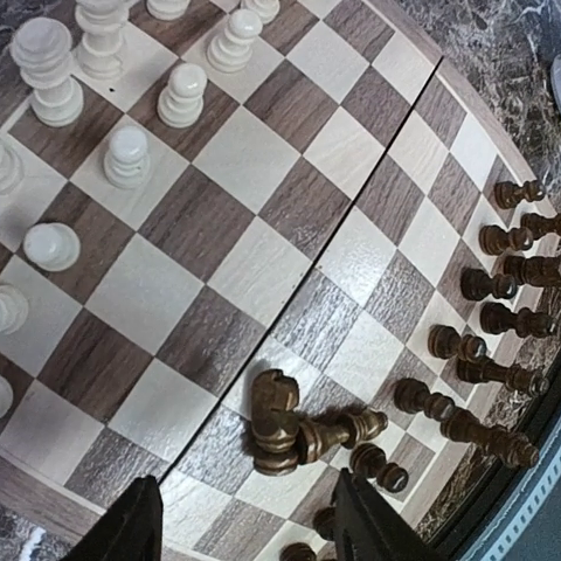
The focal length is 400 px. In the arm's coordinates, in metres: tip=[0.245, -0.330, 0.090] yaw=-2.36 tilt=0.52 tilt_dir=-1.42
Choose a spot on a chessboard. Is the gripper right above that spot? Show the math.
Chessboard: pixel (297, 239)
Where the gripper would land: (204, 430)
Error right in the picture ≈ 0.036 m
Error up in the picture ≈ 0.069 m
Picture right, in the arm's axes = (cos(yaw), sin(yaw)) = (cos(-2.36), sin(-2.36)) = (-0.710, -0.704)
Picture up, in the arm's axes = (-sin(yaw), cos(yaw)) = (0.704, -0.710)
Move = error right * picture right + error up * picture up = 0.036 * (-0.710, -0.704) + 0.069 * (0.704, -0.710) = (0.023, -0.074) m
Goal = tip + move = (0.245, -0.330) + (0.023, -0.074) = (0.268, -0.404) m
Distance to move = sqrt(0.023^2 + (-0.074)^2) = 0.077 m
Lined up (within 0.02 m)? 0.077 >= 0.02, so no
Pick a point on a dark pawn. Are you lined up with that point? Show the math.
Dark pawn: pixel (476, 285)
Where the gripper would land: (204, 430)
Error right in the picture ≈ 0.128 m
Error up in the picture ≈ 0.049 m
Picture right, in the arm's axes = (cos(yaw), sin(yaw)) = (cos(-2.36), sin(-2.36)) = (-0.710, -0.704)
Picture up, in the arm's axes = (-sin(yaw), cos(yaw)) = (0.704, -0.710)
Move = error right * picture right + error up * picture up = 0.128 * (-0.710, -0.704) + 0.049 * (0.704, -0.710) = (-0.056, -0.125) m
Goal = tip + move = (0.245, -0.330) + (-0.056, -0.125) = (0.189, -0.455) m
Distance to move = sqrt((-0.056)^2 + (-0.125)^2) = 0.137 m
Lined up (within 0.02 m)? 0.137 >= 0.02, so no
